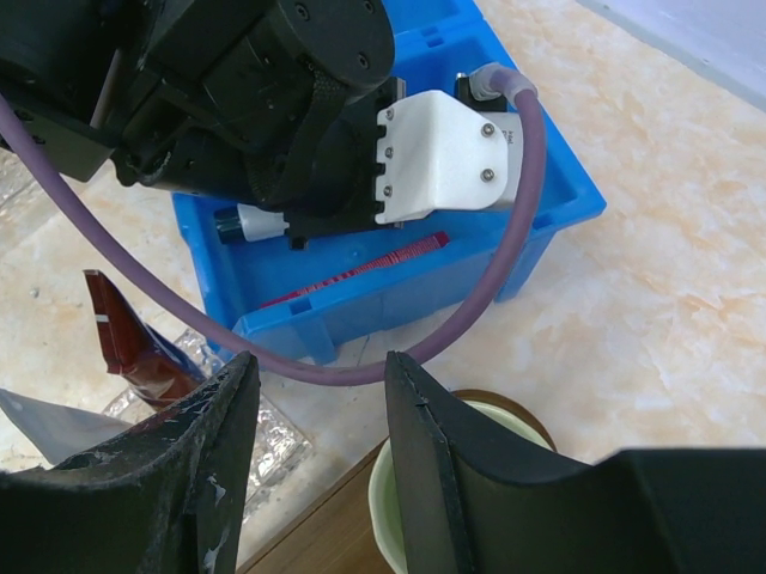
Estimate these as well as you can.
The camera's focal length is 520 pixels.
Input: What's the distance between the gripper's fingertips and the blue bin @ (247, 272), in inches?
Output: about 10.3 inches
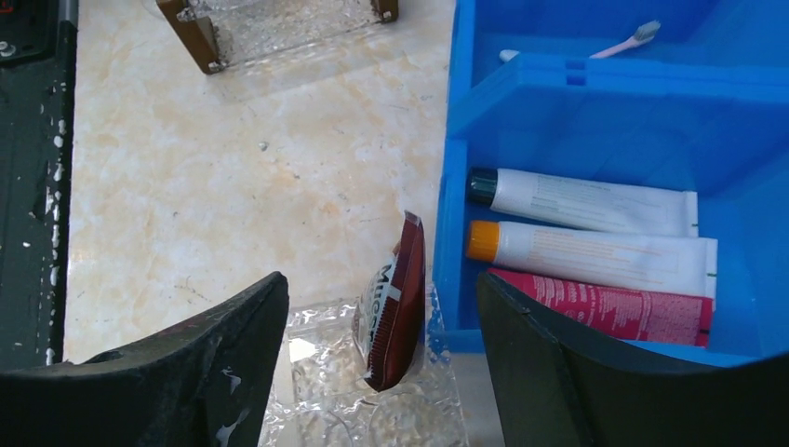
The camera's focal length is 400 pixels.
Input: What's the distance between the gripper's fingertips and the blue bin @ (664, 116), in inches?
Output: about 7.7 inches
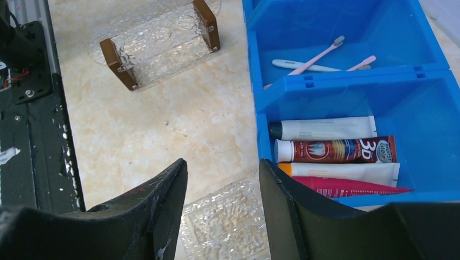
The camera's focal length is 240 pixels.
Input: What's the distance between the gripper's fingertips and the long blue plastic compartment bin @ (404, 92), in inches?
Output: about 11.6 inches
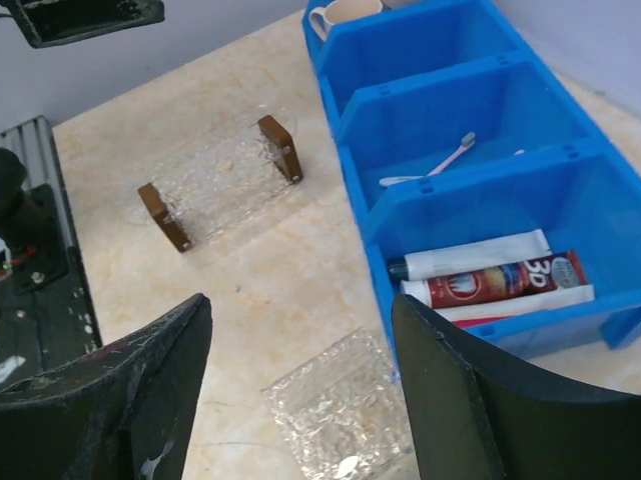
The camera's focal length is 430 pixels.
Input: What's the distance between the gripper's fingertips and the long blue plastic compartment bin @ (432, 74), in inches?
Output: about 16.5 inches
